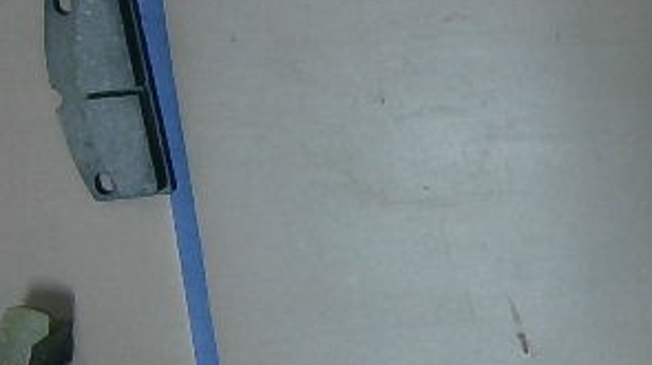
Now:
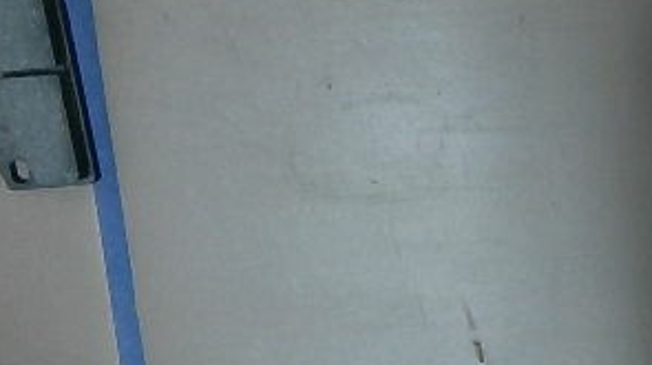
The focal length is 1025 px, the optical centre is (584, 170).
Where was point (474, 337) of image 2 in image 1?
[518, 330]
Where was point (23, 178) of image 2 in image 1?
[106, 189]
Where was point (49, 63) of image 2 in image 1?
[130, 84]
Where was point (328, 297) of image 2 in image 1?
[384, 295]
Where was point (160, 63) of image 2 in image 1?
[229, 82]
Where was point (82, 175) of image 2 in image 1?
[160, 186]
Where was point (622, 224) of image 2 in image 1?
out of view
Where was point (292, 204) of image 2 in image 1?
[350, 209]
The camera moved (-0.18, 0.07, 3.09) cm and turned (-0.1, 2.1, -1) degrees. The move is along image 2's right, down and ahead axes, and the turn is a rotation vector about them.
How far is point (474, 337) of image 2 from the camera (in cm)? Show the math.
Match in image 1: (518, 330)
Lens distortion: small
Without the rotation = (518, 330) rotated by (0.1, -2.1, 1) degrees = (477, 327)
Parallax in y = 327 - 337 = -10 px
Pixels from centre = 327 - 170 = 157 px
Depth = (focal length * move down - pixels from centre * move ahead) / parallax = (1025 * 0.07 - 157 * 3.09) / (-10) = (71.75 - 485.13) / (-10) = -413.38 / (-10) = 41.3 cm
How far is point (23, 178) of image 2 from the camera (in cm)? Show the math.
Match in image 1: (106, 189)
Lens distortion: small
Without the rotation = (106, 189) rotated by (0.1, -2.1, 1) degrees = (59, 179)
Parallax in x = 59 - 23 = 36 px
Pixels from centre = 59 - 584 = -525 px
Depth = (focal length * move right - pixels from centre * move ahead) / parallax = (1025 * (-0.18) - (-525) * 3.09) / 36 = (-184.5 - (-1622.25)) / 36 = 1437.75 / 36 = 39.9 cm
